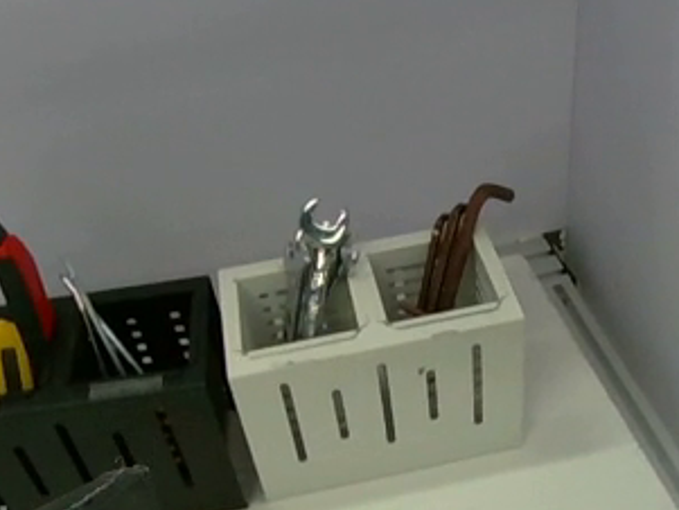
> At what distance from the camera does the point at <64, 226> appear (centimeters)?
73.6 cm
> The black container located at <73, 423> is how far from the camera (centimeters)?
54.2 cm
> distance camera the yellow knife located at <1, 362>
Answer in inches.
23.0 in
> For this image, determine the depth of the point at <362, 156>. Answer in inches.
29.7 in
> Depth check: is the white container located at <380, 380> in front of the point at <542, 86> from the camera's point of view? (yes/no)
yes
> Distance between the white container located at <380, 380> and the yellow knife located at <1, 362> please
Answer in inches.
9.6 in
